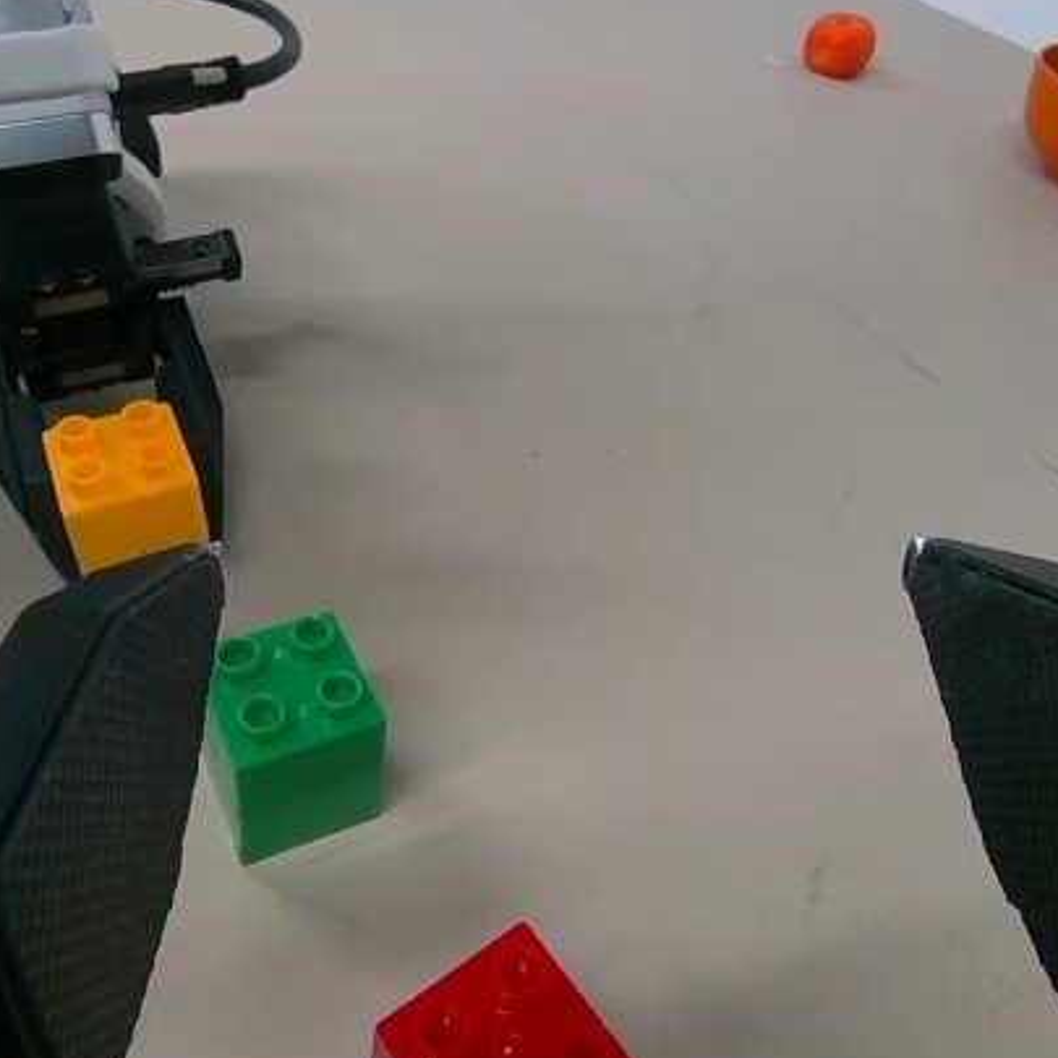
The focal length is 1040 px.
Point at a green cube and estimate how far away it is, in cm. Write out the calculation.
Location: (299, 724)
Edges: (257, 633), (328, 833)
Span in the image = √((328 - 257)² + (833 - 633)²) = 212 px
Actual span ≈ 4.4 cm
Depth = focal length · actual span / span in the image = 1040 · 4.4 / 212 = 21.6 cm
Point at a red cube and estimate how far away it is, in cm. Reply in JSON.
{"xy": [508, 1030], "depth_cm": 15.9}
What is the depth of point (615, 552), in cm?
28.8
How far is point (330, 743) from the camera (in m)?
0.196
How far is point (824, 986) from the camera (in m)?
0.203
